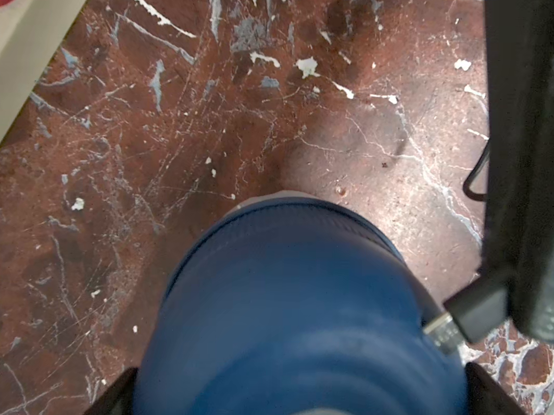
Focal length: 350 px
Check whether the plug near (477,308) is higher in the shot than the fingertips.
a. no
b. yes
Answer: b.
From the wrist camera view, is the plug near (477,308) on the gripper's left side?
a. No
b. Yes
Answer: a.
